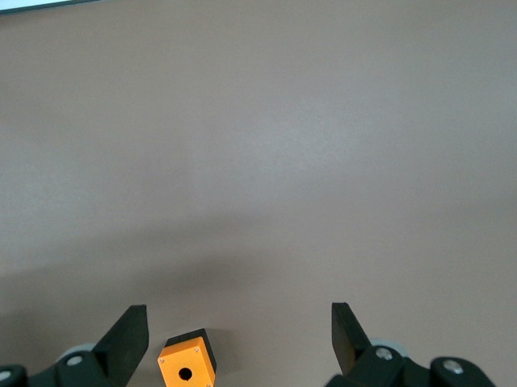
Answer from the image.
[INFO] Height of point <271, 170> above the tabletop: 0 mm.
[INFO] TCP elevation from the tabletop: 388 mm.
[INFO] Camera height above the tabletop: 547 mm.
